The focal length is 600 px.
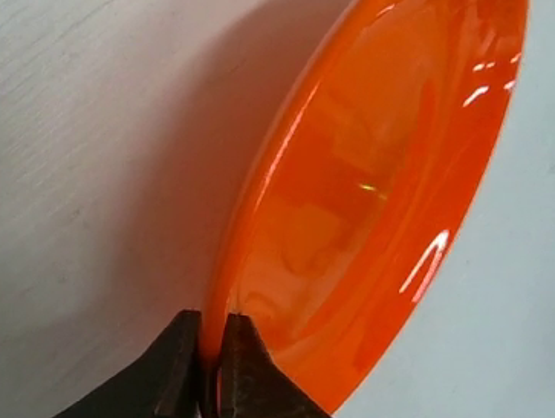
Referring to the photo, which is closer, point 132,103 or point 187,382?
point 187,382

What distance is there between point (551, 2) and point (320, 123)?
0.135m

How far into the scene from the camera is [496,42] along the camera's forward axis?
19.6 centimetres

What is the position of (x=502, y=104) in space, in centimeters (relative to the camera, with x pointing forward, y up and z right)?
(21.1, 3.5, 7.5)

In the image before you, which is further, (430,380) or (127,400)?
(430,380)

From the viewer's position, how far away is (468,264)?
260 mm

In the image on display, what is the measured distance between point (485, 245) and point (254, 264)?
0.138 m

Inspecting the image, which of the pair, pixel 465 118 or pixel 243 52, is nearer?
pixel 243 52

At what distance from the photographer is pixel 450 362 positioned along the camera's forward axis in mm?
273

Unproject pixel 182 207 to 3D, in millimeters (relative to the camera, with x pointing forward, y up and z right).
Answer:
(164, 0, -26)

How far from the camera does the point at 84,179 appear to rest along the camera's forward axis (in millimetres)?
144

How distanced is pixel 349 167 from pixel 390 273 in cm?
4.9

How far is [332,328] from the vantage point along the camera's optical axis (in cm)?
19.9

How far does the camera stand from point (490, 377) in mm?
300

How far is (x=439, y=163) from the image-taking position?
0.699 ft

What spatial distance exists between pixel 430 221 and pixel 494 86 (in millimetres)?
49

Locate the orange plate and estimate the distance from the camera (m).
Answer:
(384, 163), 0.196 m

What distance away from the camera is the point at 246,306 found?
165mm
